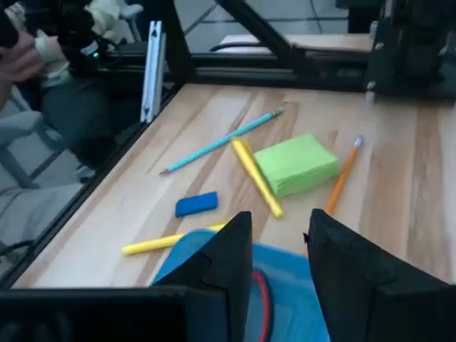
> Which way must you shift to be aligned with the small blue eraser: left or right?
Left
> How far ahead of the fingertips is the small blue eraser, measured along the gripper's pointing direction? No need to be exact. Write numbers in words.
Twenty-two centimetres
